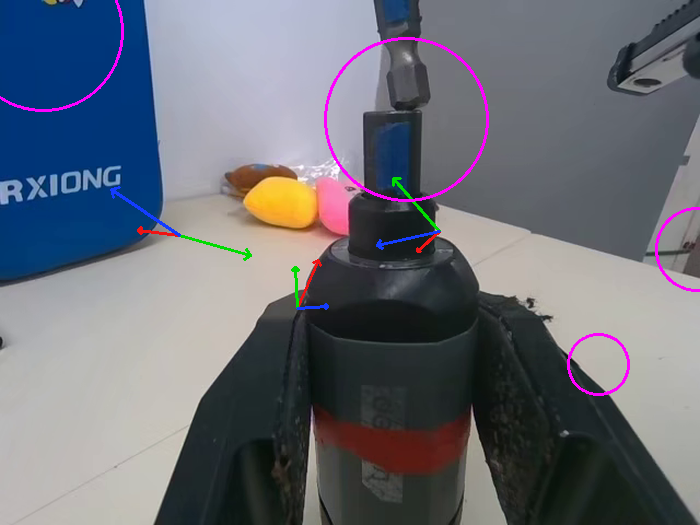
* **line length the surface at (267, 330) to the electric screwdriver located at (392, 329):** 2.2 cm.
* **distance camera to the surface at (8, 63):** 30.9 cm.
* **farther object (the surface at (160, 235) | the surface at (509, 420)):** The surface at (160, 235).
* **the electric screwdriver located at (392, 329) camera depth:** 7.2 cm.
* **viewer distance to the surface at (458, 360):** 7.6 cm.
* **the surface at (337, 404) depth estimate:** 8.0 cm.
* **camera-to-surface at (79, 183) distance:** 36.9 cm.
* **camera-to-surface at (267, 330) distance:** 7.5 cm.
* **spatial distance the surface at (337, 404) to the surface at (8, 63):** 37.7 cm.
